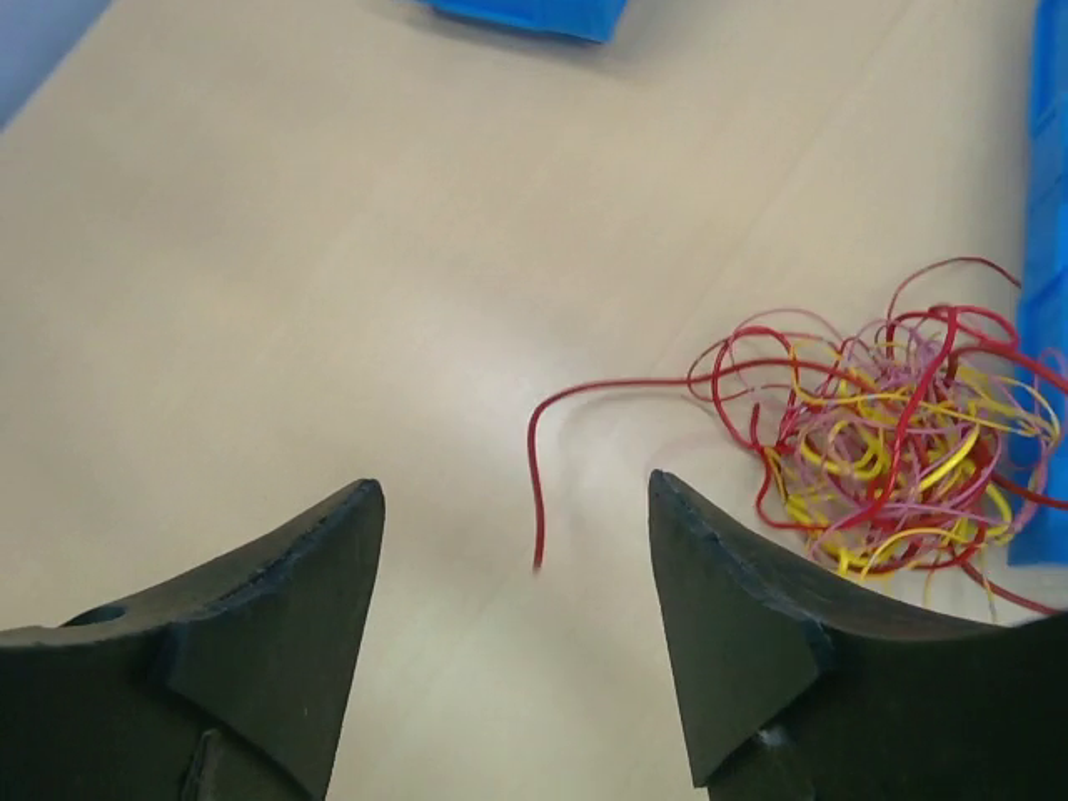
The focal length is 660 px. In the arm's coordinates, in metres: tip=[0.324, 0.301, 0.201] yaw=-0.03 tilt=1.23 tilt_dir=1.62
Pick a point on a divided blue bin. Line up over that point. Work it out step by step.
Divided blue bin: pixel (1040, 543)
Where the gripper would land: (610, 567)
Offset right in the picture: about 0.164 m
Offset up in the picture: about 0.000 m
Picture right, in the arm's axes = (cos(yaw), sin(yaw)) = (cos(-0.03), sin(-0.03)) = (1.000, -0.030)
Picture up, in the arm's axes = (-sin(yaw), cos(yaw)) = (0.030, 1.000)
Move = offset right * picture right + offset up * picture up = 0.164 * (1.000, -0.030) + 0.000 * (0.030, 1.000) = (0.164, -0.005) m
Goal = tip + move = (0.324, 0.301) + (0.164, -0.005) = (0.488, 0.296) m
Distance to move = sqrt(0.164^2 + (-0.005)^2) = 0.164 m
Lined up before moving (within 0.02 m)? 0.164 >= 0.02, so no
